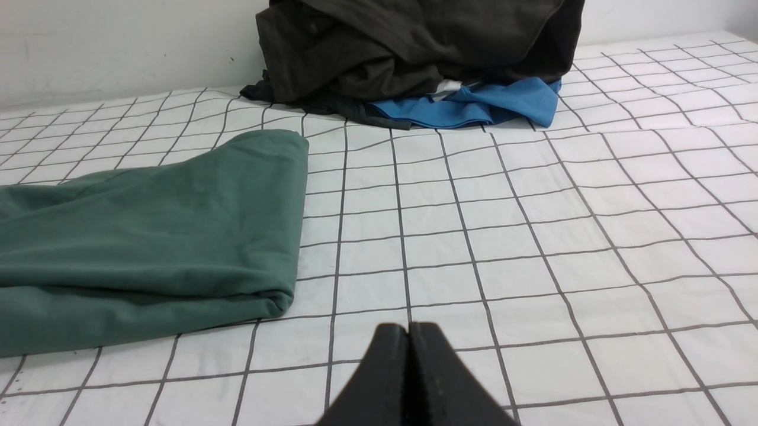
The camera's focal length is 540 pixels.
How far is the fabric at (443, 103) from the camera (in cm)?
57.2
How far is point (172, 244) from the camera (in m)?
0.388
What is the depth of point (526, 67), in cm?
58.7
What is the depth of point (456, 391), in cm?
8.5
